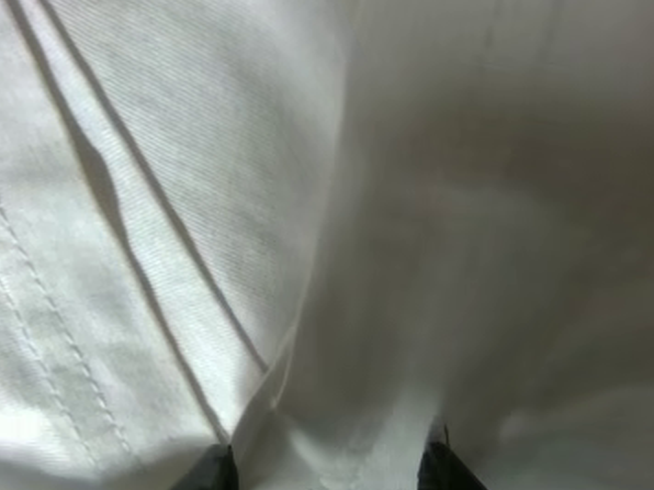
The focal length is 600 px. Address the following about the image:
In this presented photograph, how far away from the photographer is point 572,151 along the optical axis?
86mm

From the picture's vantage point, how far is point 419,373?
0.304ft

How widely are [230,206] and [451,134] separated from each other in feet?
0.11

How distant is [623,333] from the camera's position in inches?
3.54

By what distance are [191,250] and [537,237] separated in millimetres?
53

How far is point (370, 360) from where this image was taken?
93 mm

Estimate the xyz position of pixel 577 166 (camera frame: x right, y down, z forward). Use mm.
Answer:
(36, -11, 86)

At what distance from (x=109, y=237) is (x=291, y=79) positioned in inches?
1.49

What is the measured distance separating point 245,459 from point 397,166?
5.4cm

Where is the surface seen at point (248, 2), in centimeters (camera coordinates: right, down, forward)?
(-1.1, -3.4, 8.6)

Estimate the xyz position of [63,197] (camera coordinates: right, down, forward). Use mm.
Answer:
(-41, -7, 94)

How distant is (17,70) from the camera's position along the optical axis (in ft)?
0.30

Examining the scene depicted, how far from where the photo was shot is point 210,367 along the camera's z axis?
96 millimetres

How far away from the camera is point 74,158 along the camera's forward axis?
93 millimetres

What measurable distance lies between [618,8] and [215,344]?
76mm

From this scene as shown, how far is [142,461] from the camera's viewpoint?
100mm

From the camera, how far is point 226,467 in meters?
0.08
